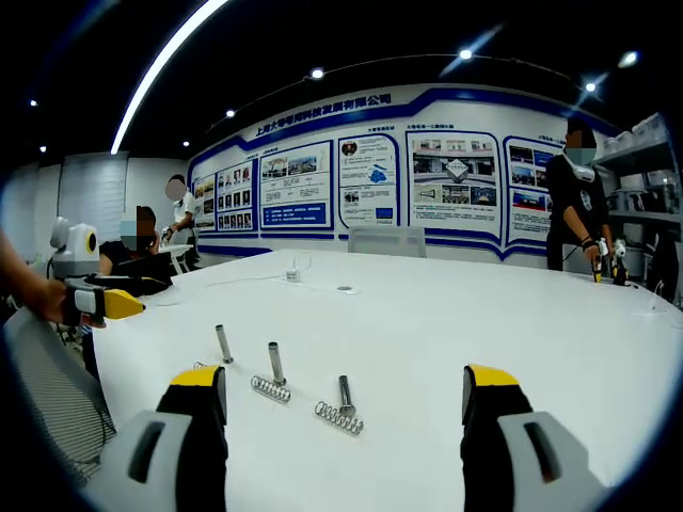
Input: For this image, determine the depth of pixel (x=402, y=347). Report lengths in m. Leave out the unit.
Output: 0.323
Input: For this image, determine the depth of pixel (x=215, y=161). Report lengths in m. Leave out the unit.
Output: 3.246
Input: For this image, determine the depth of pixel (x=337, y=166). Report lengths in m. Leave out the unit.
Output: 2.357
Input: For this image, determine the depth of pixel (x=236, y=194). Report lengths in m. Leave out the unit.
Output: 3.107
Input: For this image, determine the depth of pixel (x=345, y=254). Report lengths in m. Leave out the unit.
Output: 1.165
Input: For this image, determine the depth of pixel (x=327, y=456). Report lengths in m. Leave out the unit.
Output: 0.142
